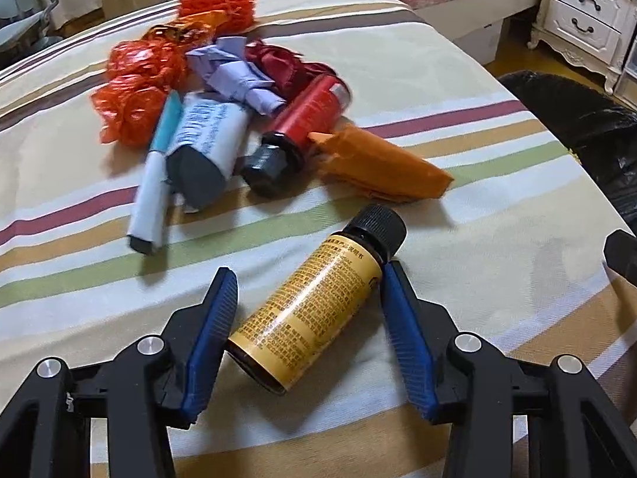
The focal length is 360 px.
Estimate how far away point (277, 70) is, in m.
0.190
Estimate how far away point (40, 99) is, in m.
0.245
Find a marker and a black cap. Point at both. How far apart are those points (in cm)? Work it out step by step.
Marker: pixel (154, 179), depth ≈ 14.4 cm
Black cap: pixel (378, 230), depth ≈ 11.5 cm
Gap in the image plane ≈ 9.0 cm
Depth gap = 14.4 - 11.5 = 2.9 cm
Straight-line distance = sqrt(gap in the image plane^2 + depth gap^2) = sqrt(9.0^2 + 2.9^2) = 9.5 cm
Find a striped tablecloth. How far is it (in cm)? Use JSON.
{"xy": [10, 262], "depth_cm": 13.6}
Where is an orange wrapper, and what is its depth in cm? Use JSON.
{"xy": [386, 171], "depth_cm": 13.7}
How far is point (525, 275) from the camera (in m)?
0.126
